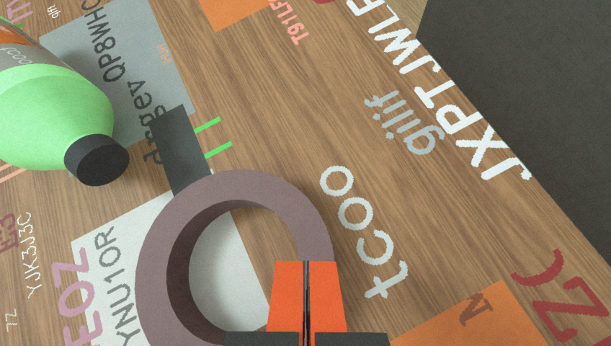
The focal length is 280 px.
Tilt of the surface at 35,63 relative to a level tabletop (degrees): 46 degrees
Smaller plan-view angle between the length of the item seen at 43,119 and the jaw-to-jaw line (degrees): 36 degrees
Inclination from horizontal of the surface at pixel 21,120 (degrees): 34 degrees
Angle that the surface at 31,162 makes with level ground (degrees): 78 degrees
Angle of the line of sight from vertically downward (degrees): 19 degrees
